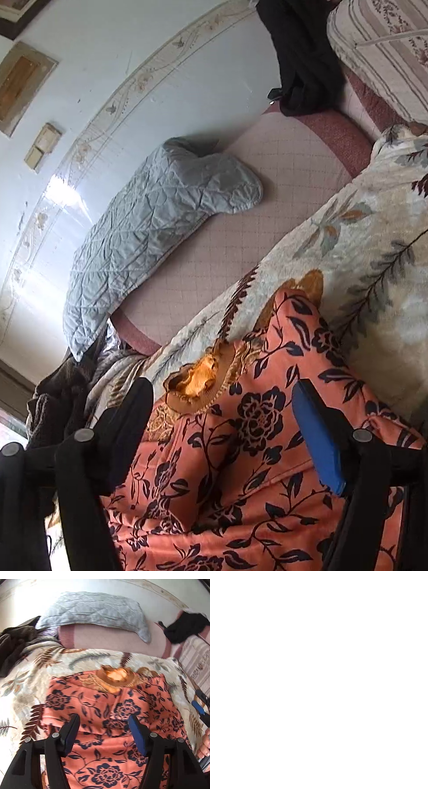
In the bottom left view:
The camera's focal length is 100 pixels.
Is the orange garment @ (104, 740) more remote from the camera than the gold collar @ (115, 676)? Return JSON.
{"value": false}
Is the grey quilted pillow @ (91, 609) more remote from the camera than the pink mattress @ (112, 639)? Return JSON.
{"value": false}
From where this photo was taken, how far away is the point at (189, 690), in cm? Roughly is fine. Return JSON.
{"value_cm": 44}
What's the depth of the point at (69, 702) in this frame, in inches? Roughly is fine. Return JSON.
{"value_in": 10}
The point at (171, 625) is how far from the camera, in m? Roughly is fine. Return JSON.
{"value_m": 0.57}
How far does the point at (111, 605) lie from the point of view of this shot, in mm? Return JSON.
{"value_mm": 393}
